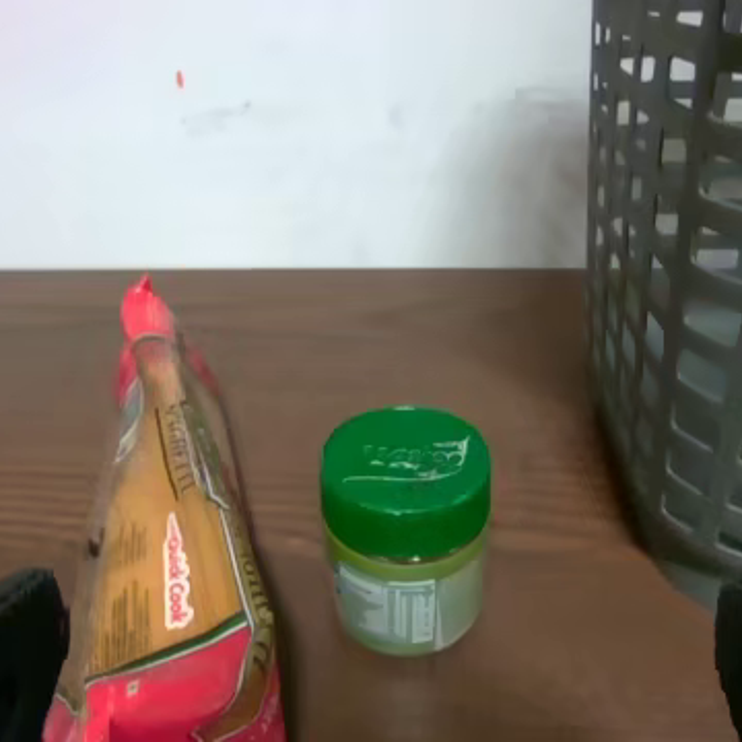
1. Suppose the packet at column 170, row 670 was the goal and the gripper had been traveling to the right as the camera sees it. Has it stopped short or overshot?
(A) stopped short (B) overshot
(B) overshot
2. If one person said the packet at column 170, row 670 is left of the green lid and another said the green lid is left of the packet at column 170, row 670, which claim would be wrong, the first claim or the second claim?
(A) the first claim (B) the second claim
(B) the second claim
